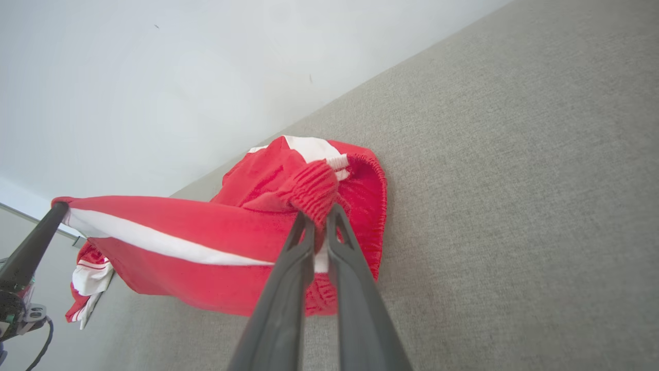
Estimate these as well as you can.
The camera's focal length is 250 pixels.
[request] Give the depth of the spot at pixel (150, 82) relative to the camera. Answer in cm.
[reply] approximately 56.3cm
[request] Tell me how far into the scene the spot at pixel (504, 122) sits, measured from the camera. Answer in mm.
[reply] approximately 196mm
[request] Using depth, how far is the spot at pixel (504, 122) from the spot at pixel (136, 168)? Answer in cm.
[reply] approximately 95.8cm
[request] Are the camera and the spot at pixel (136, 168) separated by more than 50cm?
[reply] yes
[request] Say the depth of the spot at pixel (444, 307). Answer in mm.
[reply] approximately 153mm
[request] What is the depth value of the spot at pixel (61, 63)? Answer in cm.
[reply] approximately 53.5cm
